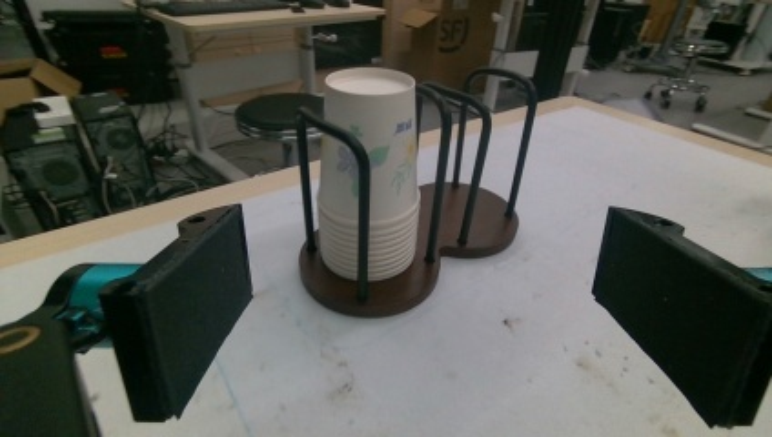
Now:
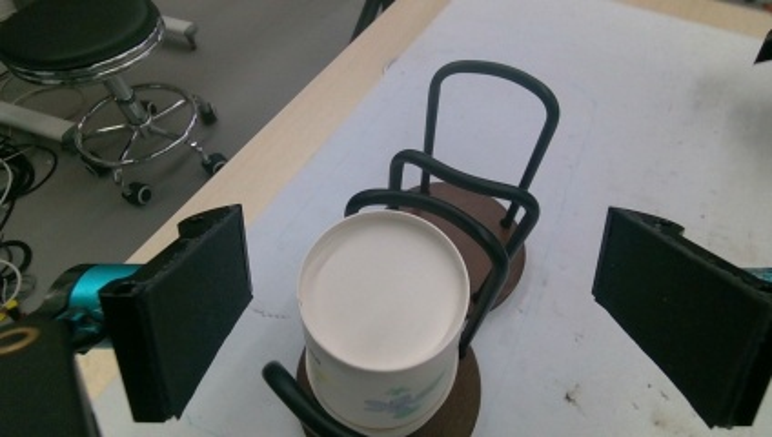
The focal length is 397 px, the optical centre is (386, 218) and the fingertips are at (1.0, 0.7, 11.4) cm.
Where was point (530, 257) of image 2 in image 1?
[520, 243]
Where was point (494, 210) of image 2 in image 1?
[497, 203]
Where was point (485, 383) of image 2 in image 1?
[441, 291]
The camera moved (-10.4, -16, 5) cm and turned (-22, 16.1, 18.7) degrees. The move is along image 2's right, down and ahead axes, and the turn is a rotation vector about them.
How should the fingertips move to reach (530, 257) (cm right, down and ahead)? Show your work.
Match in image 1: (520, 243)
Lens distortion: small
Without the rotation = (520, 243) rotated by (22, -16.1, -18.7) degrees = (385, 63)
Disparity in y = 63 − 257 = -194 px
Pixels from centre = 63 − 218 = -155 px
Depth = (focal length × move down − pixels from centre × move ahead) ÷ disparity = (397 × (-16) − (-155) × 5) ÷ (-194) = (-6352 − (-775)) ÷ (-194) = -5577 ÷ (-194) = 28.7 cm
Right of the camera = (x − centre x) × depth ÷ focal length = (530 − 386) × 28.7 ÷ 397 = 10.4 cm
Down from the camera = (y − centre y) × depth ÷ focal length = (257 − 218) × 28.7 ÷ 397 = 2.8 cm
From the fingertips = (right, down, depth) − fingertips = (10.4, 2.8, 28.7) − (1.0, 0.7, 11.4) = (9.4, 2.1, 17.3) cm
Is that point where the fingertips would close? no
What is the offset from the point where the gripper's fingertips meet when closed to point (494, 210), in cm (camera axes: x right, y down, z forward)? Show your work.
Match in image 1: (497, 203)
Lens distortion: small
Without the rotation = (497, 203) rotated by (22, -16.1, -18.7) degrees = (351, 25)
Disparity in y = 25 − 210 = -185 px
Pixels from centre = 25 − 218 = -193 px
Depth = (focal length × move down − pixels from centre × move ahead) ÷ disparity = (397 × (-16) − (-193) × 5) ÷ (-185) = (-6352 − (-965)) ÷ (-185) = -5387 ÷ (-185) = 29.1 cm
Right of the camera = (x − centre x) × depth ÷ focal length = (494 − 386) × 29.1 ÷ 397 = 7.9 cm
Down from the camera = (y − centre y) × depth ÷ focal length = (210 − 218) × 29.1 ÷ 397 = -0.6 cm
From the fingertips = (right, down, depth) − fingertips = (7.9, -0.6, 29.1) − (1.0, 0.7, 11.4) = (6.9, -1.3, 17.7) cm
Is that point where the fingertips would close? no
